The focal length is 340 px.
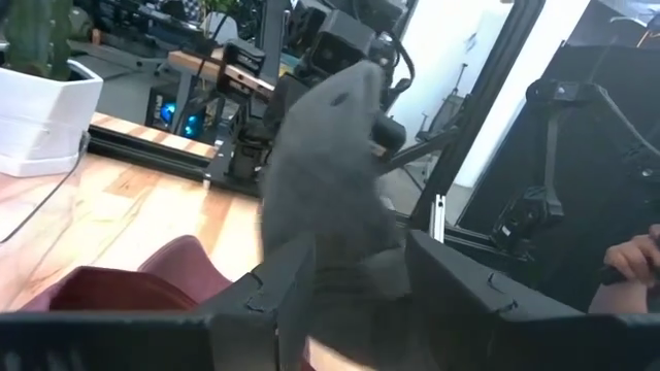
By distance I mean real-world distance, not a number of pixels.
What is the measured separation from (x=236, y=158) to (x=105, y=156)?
215 mm

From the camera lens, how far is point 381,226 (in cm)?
11.2

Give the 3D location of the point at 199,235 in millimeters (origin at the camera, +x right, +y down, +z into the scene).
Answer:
(-183, 64, 461)

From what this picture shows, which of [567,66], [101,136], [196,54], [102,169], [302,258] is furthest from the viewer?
[567,66]

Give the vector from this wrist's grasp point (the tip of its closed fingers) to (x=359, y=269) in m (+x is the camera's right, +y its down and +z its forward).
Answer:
(-0.001, 0.008, 0.003)

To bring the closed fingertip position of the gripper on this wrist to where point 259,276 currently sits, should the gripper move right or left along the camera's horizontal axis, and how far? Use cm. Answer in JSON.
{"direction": "left", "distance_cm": 2.6}

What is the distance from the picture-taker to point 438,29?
4077mm

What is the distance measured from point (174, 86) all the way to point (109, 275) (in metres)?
2.481

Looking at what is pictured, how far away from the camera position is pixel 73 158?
477mm

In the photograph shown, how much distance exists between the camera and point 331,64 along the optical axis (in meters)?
0.300

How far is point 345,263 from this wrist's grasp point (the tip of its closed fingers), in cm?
0.9

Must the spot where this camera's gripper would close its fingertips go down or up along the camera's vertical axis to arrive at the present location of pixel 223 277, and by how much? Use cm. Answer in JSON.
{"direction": "down", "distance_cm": 8.3}

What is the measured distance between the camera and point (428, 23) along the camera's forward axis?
13.540 ft

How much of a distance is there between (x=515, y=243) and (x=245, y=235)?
57.5 cm

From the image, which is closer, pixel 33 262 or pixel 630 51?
pixel 33 262

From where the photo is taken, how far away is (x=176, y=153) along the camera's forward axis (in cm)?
62.3

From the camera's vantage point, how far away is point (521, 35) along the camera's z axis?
0.534 metres

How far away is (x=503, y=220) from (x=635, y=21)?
4314 millimetres

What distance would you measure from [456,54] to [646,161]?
3.918m

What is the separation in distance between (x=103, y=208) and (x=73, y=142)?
0.374 feet

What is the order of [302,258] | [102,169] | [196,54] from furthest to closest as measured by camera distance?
[196,54], [102,169], [302,258]

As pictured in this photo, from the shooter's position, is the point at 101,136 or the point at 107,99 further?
the point at 107,99

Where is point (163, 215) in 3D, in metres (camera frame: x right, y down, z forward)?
(-0.239, 0.038, 0.470)

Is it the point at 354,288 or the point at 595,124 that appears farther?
the point at 595,124

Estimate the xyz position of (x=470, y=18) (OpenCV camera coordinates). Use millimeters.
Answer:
(1628, -2010, 3894)

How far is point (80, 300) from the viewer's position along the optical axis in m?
0.208

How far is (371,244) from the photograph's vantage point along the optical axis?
11.2 centimetres
